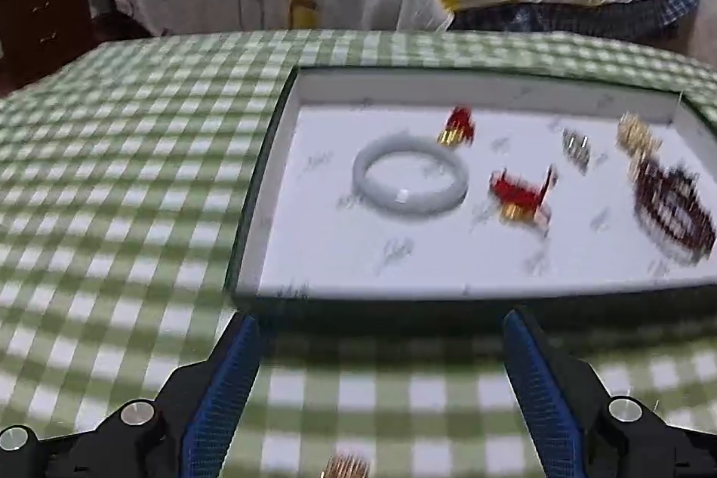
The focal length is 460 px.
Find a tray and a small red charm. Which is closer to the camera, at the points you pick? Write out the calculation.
Tray: pixel (319, 262), depth ≈ 22.8 cm
Small red charm: pixel (520, 200), depth ≈ 25.4 cm
Compare the depths: 22.8 < 25.4
Closer: tray
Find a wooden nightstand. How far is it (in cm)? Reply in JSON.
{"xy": [42, 13], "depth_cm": 144.1}
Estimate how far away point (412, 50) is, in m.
0.46
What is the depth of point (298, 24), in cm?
71.8
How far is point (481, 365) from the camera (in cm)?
18.9
